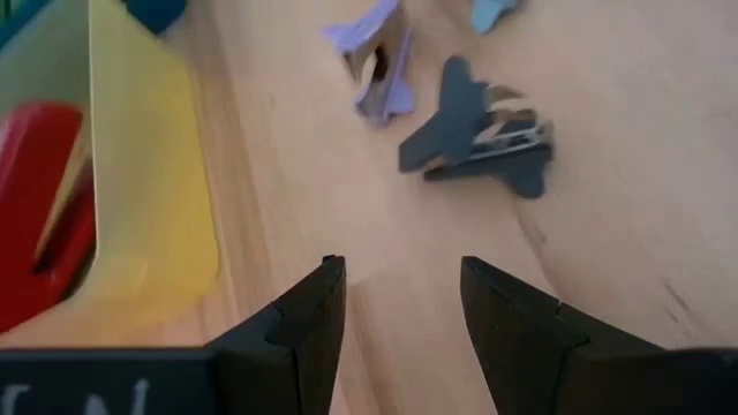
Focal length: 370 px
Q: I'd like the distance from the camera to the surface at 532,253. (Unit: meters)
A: 0.137 meters.
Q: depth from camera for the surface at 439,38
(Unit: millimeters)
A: 175 millimeters.
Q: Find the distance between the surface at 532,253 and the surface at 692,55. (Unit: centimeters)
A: 8.8 centimeters.
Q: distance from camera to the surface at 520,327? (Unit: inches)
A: 2.8 inches.
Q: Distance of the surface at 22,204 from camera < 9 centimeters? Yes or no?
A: No.
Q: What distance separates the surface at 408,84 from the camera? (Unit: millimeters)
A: 176 millimeters.
